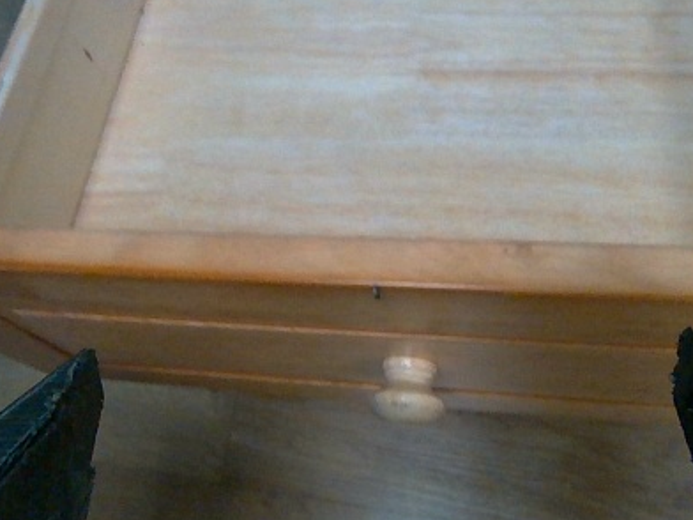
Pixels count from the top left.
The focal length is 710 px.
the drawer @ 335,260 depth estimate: 0.185 meters.
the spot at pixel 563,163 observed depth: 0.301 meters.
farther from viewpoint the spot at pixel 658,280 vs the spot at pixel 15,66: The spot at pixel 15,66.
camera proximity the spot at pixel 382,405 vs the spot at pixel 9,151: The spot at pixel 382,405.
